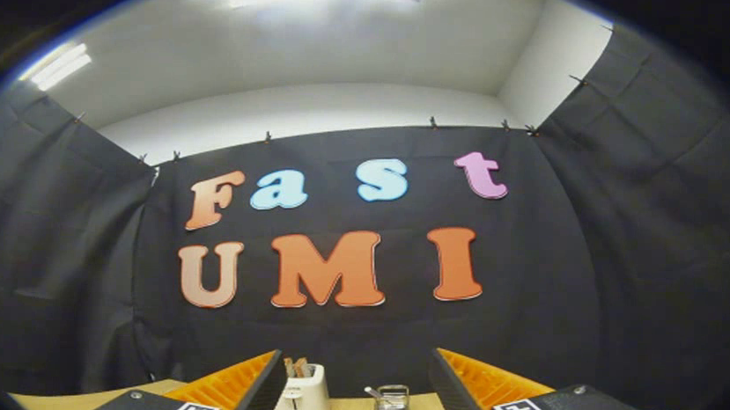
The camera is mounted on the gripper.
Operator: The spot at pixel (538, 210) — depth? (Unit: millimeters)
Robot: ~989 mm
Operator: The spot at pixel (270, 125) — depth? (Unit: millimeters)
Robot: ~1827 mm
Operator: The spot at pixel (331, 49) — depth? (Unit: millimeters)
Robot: ~1872 mm
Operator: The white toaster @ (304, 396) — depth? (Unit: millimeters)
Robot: ~475 mm
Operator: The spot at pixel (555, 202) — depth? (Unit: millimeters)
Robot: ~984 mm
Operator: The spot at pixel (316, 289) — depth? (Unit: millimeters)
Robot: ~893 mm
